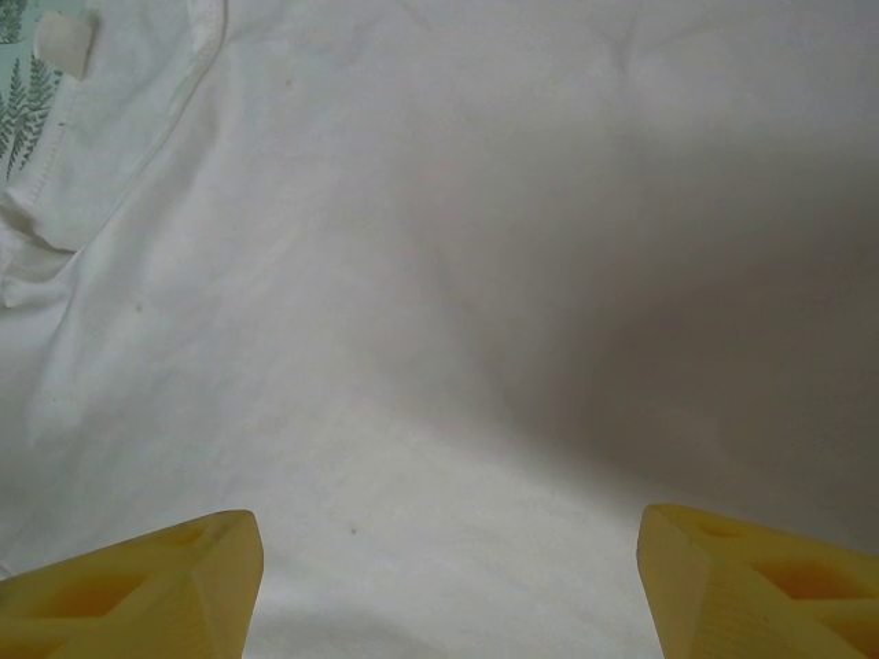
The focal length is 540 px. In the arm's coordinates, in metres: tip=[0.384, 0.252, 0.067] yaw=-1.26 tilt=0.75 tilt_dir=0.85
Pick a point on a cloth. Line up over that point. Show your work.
Cloth: pixel (441, 287)
Going straight down, the gripper lands at: (532, 499)
Offset right in the image ≈ -0.023 m
Offset up in the image ≈ 0.059 m
Image right, in the arm's axes = (cos(yaw), sin(yaw)) = (cos(-1.26), sin(-1.26)) = (0.306, -0.952)
Image up, in the arm's axes = (-sin(yaw), cos(yaw)) = (0.952, 0.306)
Move = offset right × image right + offset up × image up = -0.023 × (0.306, -0.952) + 0.059 × (0.952, 0.306) = (0.049, 0.040) m
Target = tip + move = (0.384, 0.252) + (0.049, 0.040) = (0.433, 0.292) m
Distance to move = √(0.049² + 0.040²) = 0.063 m
Lined up before moving (within 0.02 m)? 0.063 ≥ 0.02, so no
